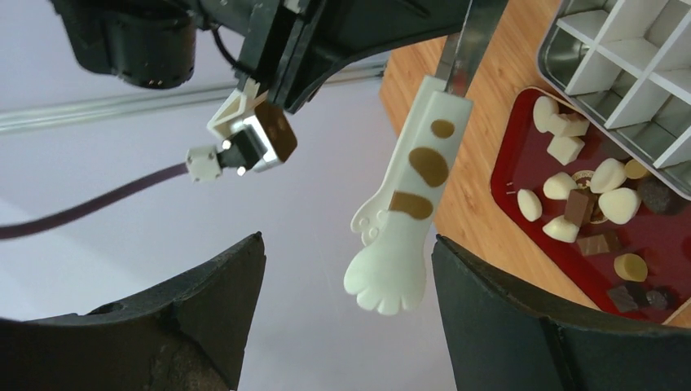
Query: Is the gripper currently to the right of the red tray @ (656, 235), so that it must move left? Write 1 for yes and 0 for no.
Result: 0
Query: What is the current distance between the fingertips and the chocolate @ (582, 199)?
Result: Approx. 0.304m.
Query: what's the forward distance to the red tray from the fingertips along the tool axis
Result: Approx. 0.086m.
